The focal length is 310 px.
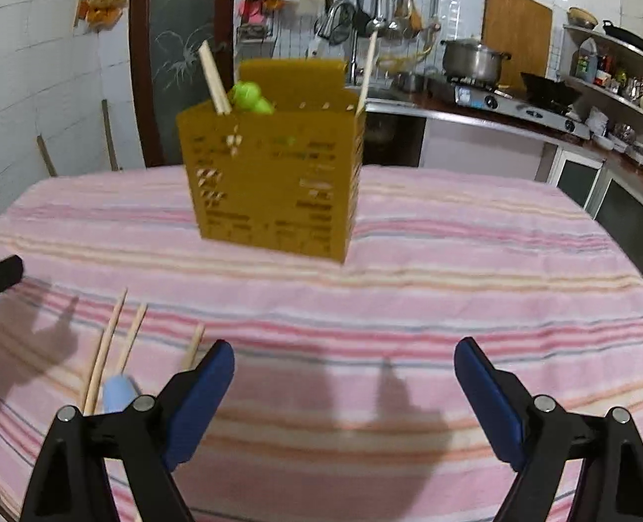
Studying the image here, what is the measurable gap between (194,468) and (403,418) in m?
0.125

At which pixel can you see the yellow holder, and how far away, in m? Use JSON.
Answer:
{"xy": [272, 178], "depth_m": 0.237}

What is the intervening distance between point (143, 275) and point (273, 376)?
161 millimetres

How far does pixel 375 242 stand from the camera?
0.290m

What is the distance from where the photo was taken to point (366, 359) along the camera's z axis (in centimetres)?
19.1

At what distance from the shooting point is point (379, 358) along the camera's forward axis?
19.1cm

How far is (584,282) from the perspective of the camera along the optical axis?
0.763 ft

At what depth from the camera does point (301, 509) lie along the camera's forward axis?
0.118m

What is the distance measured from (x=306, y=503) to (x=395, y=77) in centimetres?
152.3

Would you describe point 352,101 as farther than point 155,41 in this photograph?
No

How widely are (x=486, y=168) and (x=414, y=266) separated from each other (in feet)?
3.336

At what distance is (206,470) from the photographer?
0.132 m

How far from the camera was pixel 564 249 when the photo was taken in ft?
0.913

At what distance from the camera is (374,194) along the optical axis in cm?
35.3

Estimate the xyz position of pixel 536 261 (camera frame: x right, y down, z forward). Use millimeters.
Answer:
(226, 1, 265)

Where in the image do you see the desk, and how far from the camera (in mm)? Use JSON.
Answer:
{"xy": [441, 247], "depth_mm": 280}

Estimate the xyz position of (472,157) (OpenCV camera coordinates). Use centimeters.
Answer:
(55.8, -38.8, 99.5)

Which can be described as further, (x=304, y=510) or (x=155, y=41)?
(x=155, y=41)
